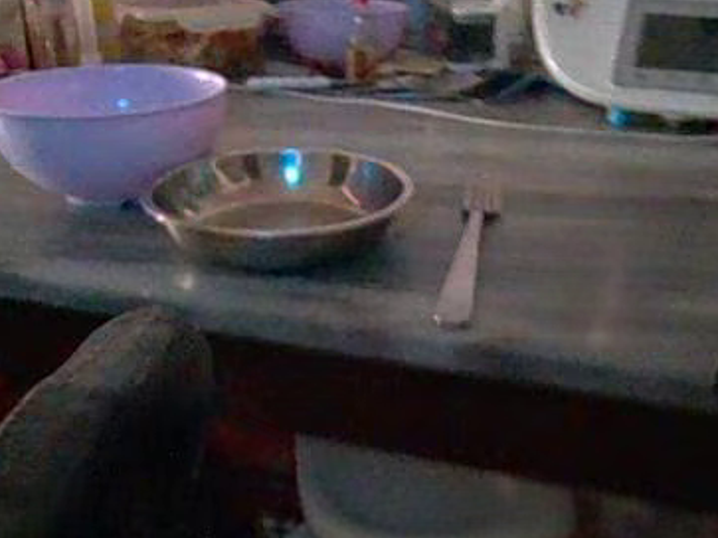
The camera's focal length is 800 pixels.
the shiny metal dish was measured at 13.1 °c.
Question: Could you estimate how far pixel (319, 384) is from the camera? (in inches)
Answer: ~14.1 in.

Question: What is the distance between the camera and the fork at (463, 252)? (in inches)
Answer: ~16.4 in.

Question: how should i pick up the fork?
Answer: grip it around the middle of the handle and lift it straight up, keeping clear of the tines.

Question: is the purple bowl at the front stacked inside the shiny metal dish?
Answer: no, it's beside it

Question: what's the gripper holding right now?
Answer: it doesn't look like it's holding anything.

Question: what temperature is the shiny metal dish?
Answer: 13.1 °c

